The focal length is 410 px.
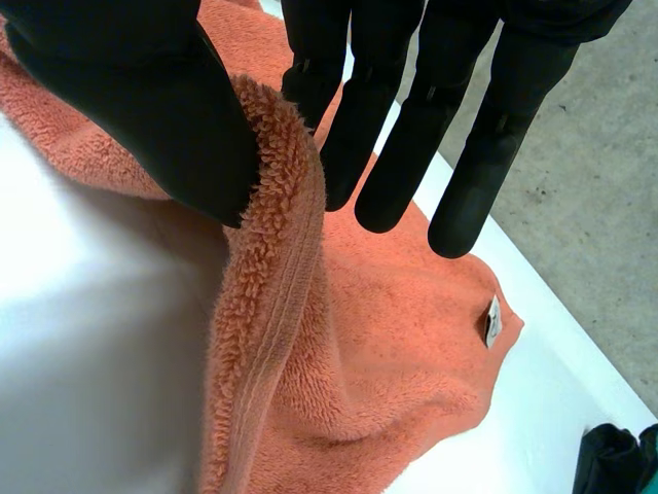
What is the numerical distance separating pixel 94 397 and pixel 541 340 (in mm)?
428

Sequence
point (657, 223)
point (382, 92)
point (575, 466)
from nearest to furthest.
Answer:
1. point (382, 92)
2. point (575, 466)
3. point (657, 223)

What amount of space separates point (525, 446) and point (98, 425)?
0.281 m

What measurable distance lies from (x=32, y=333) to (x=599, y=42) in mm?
656

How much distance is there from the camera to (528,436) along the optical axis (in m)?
0.300

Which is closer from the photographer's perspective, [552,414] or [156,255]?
[156,255]

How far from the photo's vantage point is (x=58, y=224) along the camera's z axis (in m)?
0.169

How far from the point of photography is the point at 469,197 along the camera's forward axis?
0.399 feet

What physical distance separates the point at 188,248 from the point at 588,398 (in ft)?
1.425

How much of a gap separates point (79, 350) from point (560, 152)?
606 millimetres

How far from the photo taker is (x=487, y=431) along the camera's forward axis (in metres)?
0.272

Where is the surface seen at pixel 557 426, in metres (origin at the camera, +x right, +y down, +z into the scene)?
(0.195, 0.154, 0.337)

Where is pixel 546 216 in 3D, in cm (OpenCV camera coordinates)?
(31.8, -3.9, 58.0)

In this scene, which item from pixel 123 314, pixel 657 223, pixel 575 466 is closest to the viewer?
pixel 123 314

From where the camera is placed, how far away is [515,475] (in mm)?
262

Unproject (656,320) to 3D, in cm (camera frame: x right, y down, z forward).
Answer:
(42.9, 10.0, 52.0)

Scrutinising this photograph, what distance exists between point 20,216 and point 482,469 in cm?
27.9

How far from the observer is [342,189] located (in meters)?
0.137

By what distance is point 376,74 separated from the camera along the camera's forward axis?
0.130 meters

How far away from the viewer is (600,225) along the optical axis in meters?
0.541

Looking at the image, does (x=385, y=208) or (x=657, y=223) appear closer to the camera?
(x=385, y=208)

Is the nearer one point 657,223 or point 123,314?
point 123,314

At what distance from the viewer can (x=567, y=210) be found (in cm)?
56.3
